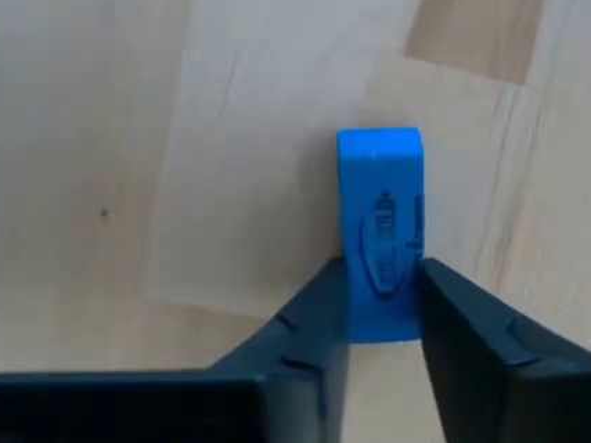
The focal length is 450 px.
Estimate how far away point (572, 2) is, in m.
0.107
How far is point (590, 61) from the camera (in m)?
0.108
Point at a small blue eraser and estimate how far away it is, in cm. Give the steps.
Location: (381, 151)
Opposite edges: (380, 129), (385, 341)
Size in pixels = √((385 - 380)² + (341 - 129)²) = 212 px
Real size ≈ 4.6 cm
Distance from the camera = focal length · real size / size in pixels = 450 · 4.6 / 212 = 9.8 cm
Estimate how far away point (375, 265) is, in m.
0.096
